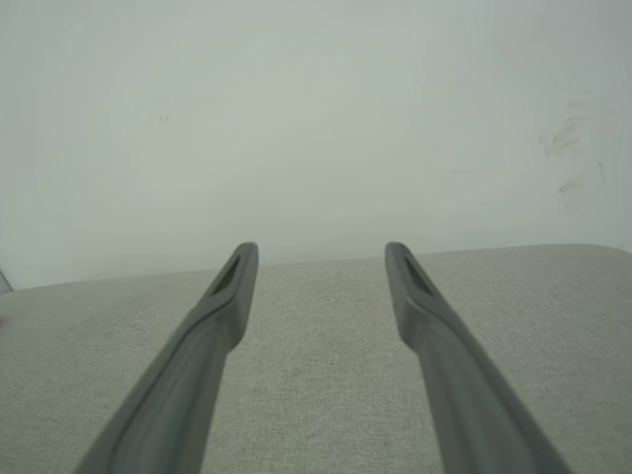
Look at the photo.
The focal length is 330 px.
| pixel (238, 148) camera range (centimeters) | 63.8 |
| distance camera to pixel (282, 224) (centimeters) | 69.2 |
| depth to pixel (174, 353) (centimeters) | 7.0 |
